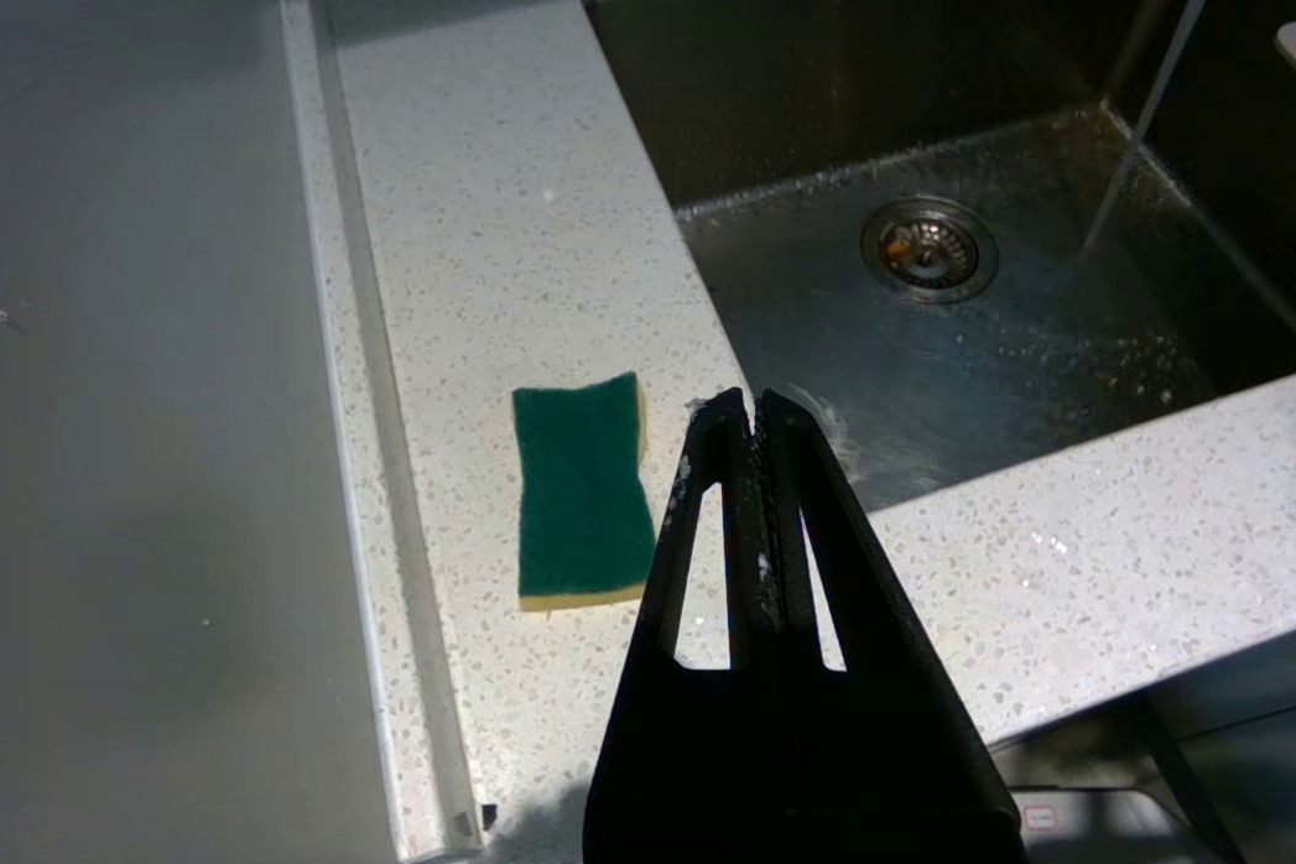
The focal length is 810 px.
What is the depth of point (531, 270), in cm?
40.2
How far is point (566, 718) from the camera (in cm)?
30.3
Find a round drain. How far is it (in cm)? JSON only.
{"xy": [926, 245], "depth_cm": 70.7}
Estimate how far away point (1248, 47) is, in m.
0.64
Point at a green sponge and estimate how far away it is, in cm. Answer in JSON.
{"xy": [586, 530], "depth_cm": 32.9}
